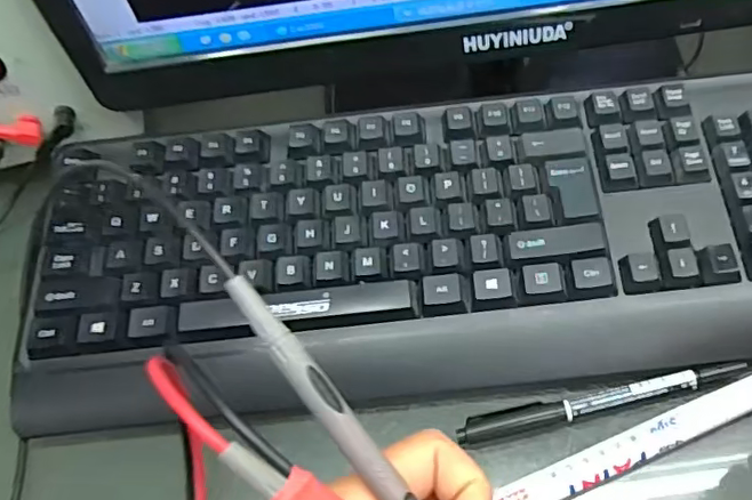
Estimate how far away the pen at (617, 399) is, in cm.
30.0
